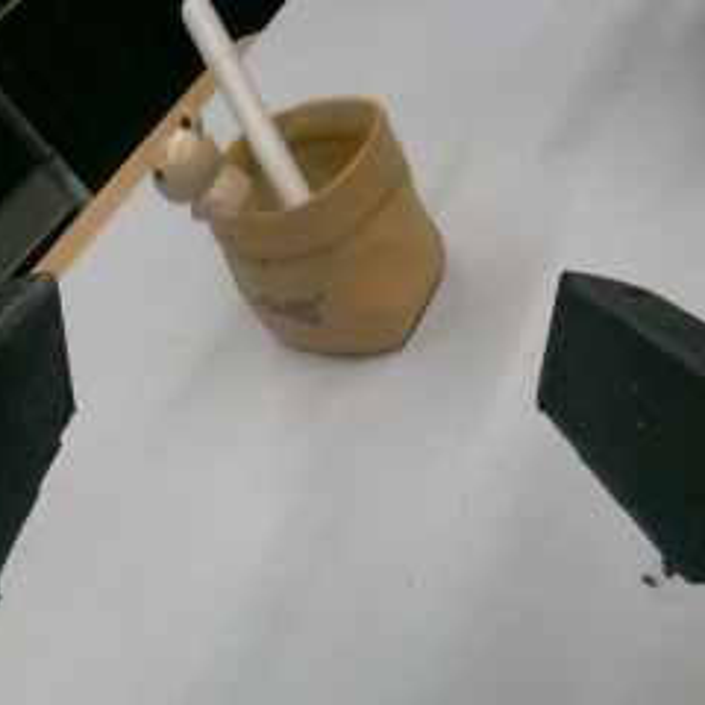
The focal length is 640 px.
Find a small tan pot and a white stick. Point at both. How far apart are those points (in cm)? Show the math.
Small tan pot: at (336, 259), depth ≈ 22.0 cm
White stick: at (257, 121), depth ≈ 24.7 cm
Offset across the image ≈ 6.4 cm
Depth offset = 24.7 - 22.0 = 2.7 cm
Straight-line distance = sqrt(offset across the image^2 + depth offset^2) = sqrt(6.4^2 + 2.7^2) = 6.9 cm
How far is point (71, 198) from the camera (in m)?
1.751
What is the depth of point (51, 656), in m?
0.236
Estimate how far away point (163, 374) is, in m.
0.317
